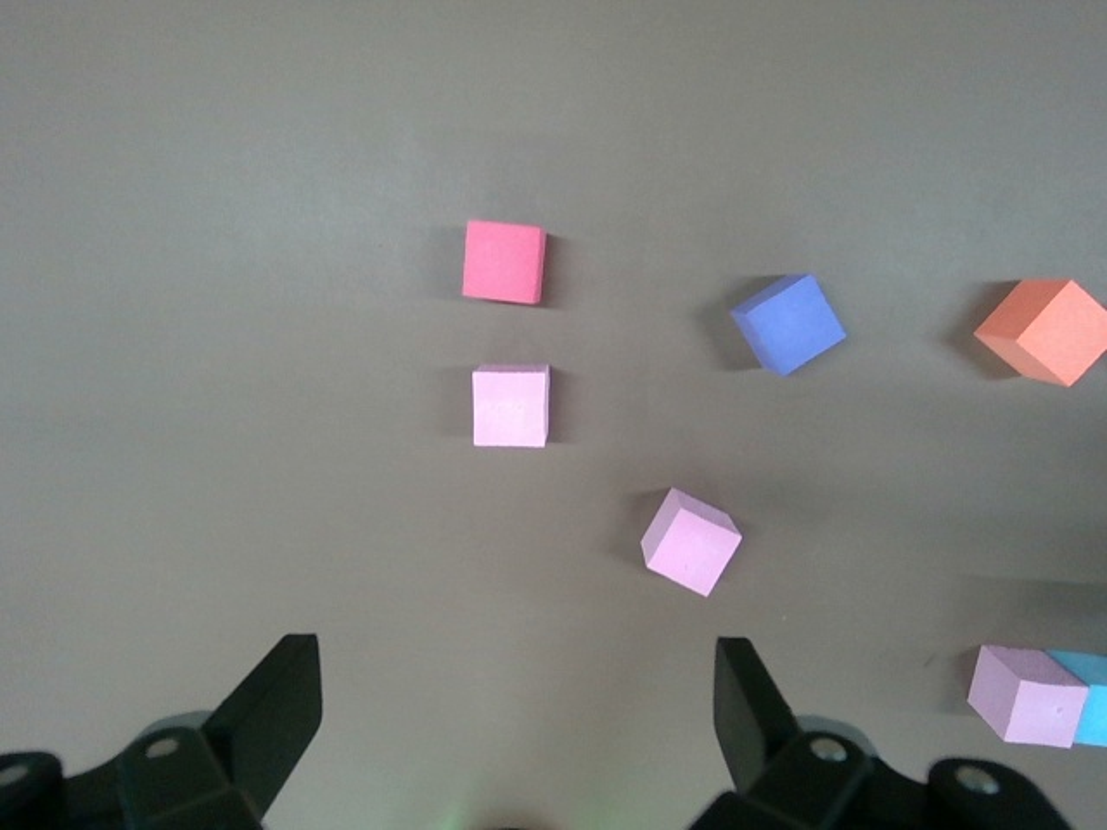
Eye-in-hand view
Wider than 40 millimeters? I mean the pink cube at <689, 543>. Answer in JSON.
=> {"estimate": true}
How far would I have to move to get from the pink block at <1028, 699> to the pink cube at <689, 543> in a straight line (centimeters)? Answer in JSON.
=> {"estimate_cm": 33.9}
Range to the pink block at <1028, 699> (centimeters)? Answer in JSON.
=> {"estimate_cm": 59.3}
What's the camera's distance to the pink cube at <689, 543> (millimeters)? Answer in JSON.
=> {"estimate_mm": 575}
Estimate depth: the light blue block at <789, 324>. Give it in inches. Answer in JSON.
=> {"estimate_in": 21.0}
